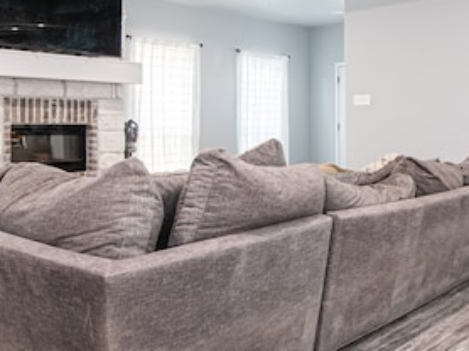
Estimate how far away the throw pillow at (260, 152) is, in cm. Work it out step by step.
Edge pixels: (237, 155), (285, 155)
Real span ~ 21.1 cm
Span in the image = 285 - 237 = 48 px
Focal length ~ 590 px
Depth = focal length * real span / span in the image = 590 * 21.1 / 48 = 259.4 cm
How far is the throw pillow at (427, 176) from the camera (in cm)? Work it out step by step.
Edge pixels: (398, 169), (463, 177)
Real span ~ 32.9 cm
Span in the image = sqrt((463 - 398)**2 + (177 - 169)**2) = 65 px
Depth = focal length * real span / span in the image = 590 * 32.9 / 65 = 298.6 cm
